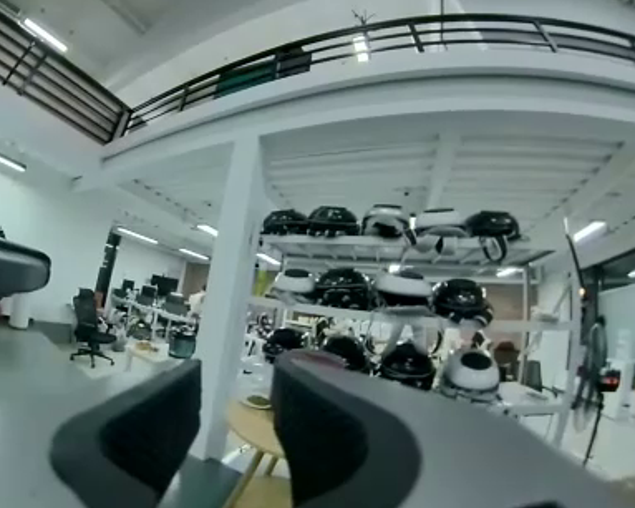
Compute the depth of the spot at pixel (310, 155) in camera coordinates.
A. 1.69 m B. 2.44 m C. 3.54 m D. 5.12 m
B
quick q: the spot at pixel (12, 266) farther from cam than the spot at pixel (113, 190)?
A. Yes B. No
B
From where this photo was taken, how far away is the spot at pixel (236, 130)?
A. 2.71 m B. 6.00 m C. 1.82 m D. 4.03 m
C
Ranking the spot at pixel (398, 327) and the spot at pixel (43, 102) by distance from the camera, which comes out farther?
A. the spot at pixel (43, 102) B. the spot at pixel (398, 327)
A
How far back from the lens is the spot at pixel (35, 352)?
A. 1.61 m B. 0.40 m C. 3.23 m D. 0.81 m
A
Any idea how far the spot at pixel (43, 102) is from the spot at pixel (12, 266)?
A. 7.99 m B. 1.94 m C. 3.94 m
C
